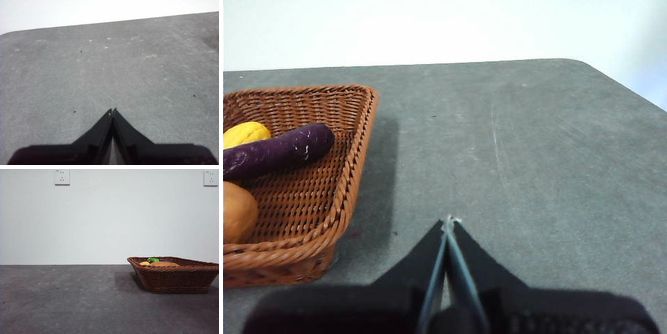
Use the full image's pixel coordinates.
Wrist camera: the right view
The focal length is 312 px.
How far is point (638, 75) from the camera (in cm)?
76.8
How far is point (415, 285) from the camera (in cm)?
7.8
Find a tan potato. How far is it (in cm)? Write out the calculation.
Position in the image: (237, 211)
Opposite edges: (240, 187), (240, 239)
Size in pixels = 239 - 187 = 52 px
Physical size ≈ 4.0 cm
Depth = focal length * physical size / size in pixels = 312 * 4.0 / 52 = 24.0 cm
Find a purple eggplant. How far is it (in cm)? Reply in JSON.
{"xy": [279, 152], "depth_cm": 29.7}
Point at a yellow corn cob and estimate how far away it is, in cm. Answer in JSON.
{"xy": [245, 133], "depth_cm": 32.9}
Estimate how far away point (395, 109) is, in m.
0.514
